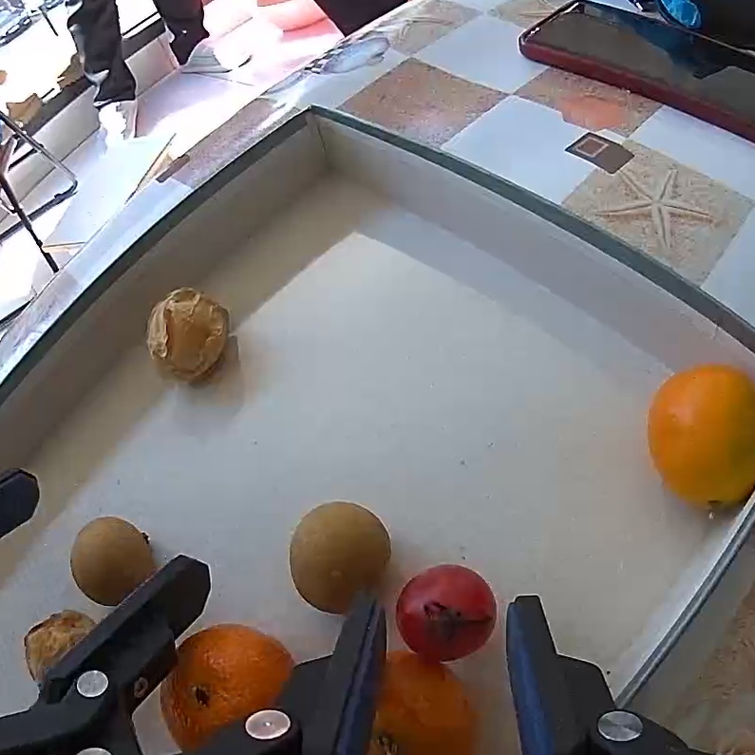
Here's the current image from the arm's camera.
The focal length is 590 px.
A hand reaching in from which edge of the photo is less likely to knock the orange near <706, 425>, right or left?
Left.
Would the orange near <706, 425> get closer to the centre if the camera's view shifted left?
No.
